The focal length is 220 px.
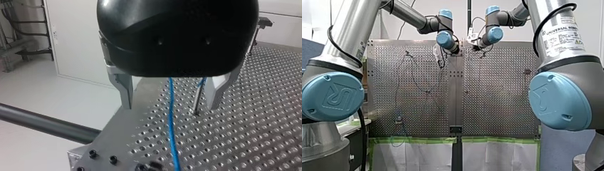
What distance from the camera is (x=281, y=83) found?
20.79 inches

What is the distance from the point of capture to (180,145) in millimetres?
327

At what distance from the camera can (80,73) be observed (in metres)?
1.749

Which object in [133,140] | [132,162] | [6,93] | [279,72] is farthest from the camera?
[6,93]

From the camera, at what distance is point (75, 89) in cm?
168.4

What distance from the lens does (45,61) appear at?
2041 millimetres

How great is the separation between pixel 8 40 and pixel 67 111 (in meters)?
0.974

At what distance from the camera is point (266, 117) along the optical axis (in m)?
0.405

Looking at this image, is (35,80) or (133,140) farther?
(35,80)

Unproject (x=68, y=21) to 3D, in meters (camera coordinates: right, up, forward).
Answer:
(-0.593, 0.484, 1.534)

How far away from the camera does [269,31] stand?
117.4 cm

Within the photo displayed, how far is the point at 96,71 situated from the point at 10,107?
4.289 ft

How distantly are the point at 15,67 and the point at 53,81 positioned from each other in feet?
1.486

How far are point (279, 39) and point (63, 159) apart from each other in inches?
52.13

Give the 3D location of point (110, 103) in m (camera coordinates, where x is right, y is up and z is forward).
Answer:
(-0.309, -0.097, 1.566)

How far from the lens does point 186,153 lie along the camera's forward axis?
12.32 inches

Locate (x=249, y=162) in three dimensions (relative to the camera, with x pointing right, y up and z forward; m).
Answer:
(0.138, -0.104, 0.311)

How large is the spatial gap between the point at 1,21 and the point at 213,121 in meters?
2.000

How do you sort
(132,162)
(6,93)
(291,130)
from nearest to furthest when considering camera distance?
1. (132,162)
2. (291,130)
3. (6,93)

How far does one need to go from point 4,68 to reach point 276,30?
2037 mm

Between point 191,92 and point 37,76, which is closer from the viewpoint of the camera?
point 191,92

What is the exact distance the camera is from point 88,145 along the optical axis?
0.334m

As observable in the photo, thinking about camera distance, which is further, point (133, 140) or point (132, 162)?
point (133, 140)
